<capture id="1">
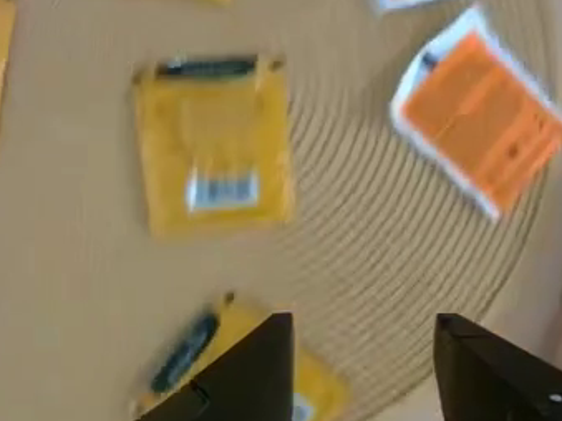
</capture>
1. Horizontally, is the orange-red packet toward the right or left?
Right
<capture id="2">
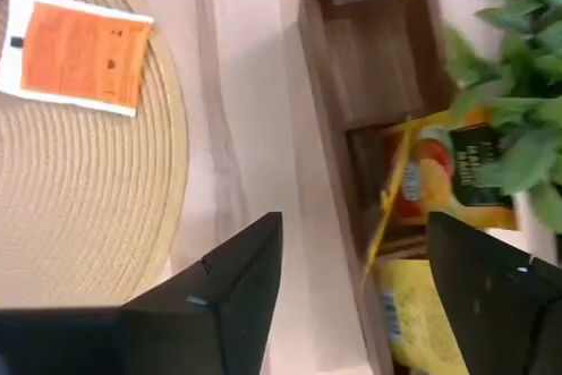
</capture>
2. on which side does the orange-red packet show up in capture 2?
Left
